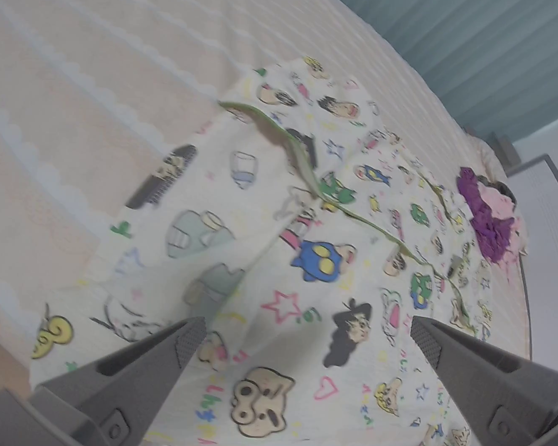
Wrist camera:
[request] Of the spot at (x=412, y=394) and the spot at (x=279, y=360), which lies nearer to the camera? Answer in a sentence.
[reply] Of the spot at (x=412, y=394) and the spot at (x=279, y=360), the one in front from the camera's view is the spot at (x=279, y=360).
[request] How far away does the spot at (x=335, y=150) sit from the point where this was shot? A rough figure will do. Answer in a sentence.
[reply] The camera is separated from the spot at (x=335, y=150) by 237 millimetres.
[request] Can you see whether the spot at (x=108, y=195) or the spot at (x=481, y=136) is farther from the camera? Answer in a sentence.
[reply] Out of the spot at (x=108, y=195) and the spot at (x=481, y=136), the one further from the camera is the spot at (x=481, y=136).
[request] Measure the straight-line distance from the spot at (x=108, y=195) to the spot at (x=187, y=223). A rough figure will do. Answer in a sentence.
[reply] Between the spot at (x=108, y=195) and the spot at (x=187, y=223), the distance is 59 millimetres.
